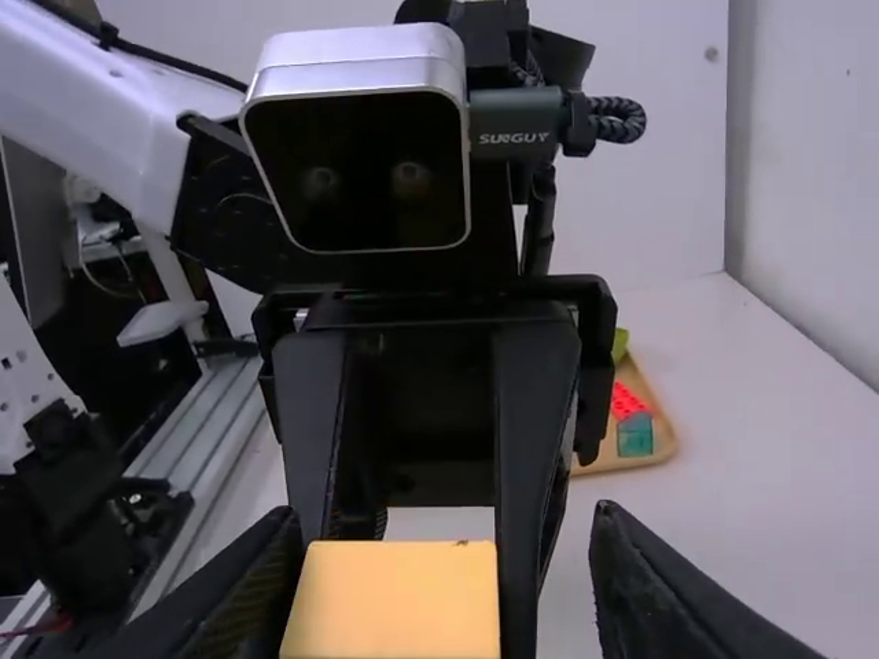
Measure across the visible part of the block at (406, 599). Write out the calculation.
Real span ~ 3.1 cm
Edges: (294, 599), (497, 599)
Span in the image = 497 - 294 = 203 px
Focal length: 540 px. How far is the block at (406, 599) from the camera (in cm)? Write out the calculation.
Depth = focal length * real span / span in the image = 540 * 3.1 / 203 = 8.2 cm
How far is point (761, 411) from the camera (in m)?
0.531
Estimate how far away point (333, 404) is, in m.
0.119
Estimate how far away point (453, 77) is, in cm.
9.7
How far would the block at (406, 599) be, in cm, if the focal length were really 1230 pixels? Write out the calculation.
Depth = focal length * real span / span in the image = 1230 * 3.1 / 203 = 18.8 cm
